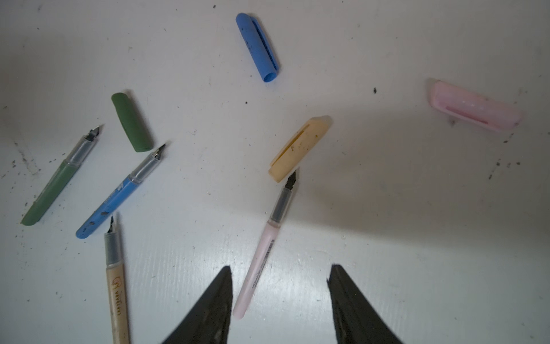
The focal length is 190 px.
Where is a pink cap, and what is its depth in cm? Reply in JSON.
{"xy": [497, 116], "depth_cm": 13.7}
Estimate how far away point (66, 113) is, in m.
0.200
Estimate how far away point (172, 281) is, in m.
0.177
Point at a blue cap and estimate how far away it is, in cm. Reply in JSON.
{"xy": [258, 47], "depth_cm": 15.8}
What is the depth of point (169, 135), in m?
0.181
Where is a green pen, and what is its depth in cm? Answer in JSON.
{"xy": [69, 166], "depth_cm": 18.7}
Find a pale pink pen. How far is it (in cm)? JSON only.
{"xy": [272, 228], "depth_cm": 16.4}
